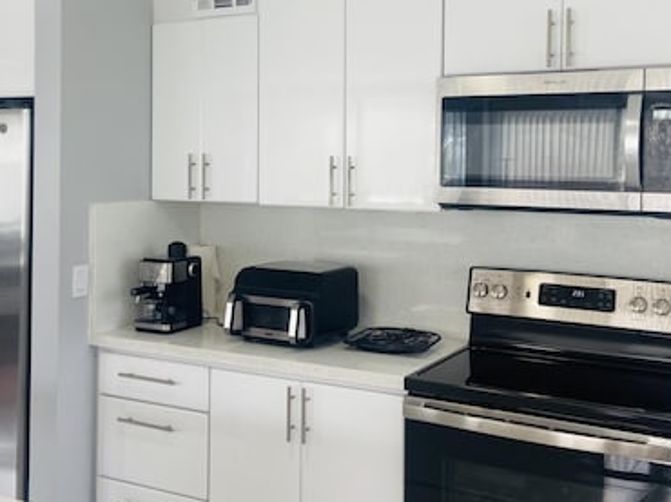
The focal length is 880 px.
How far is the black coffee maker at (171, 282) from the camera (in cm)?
317.8
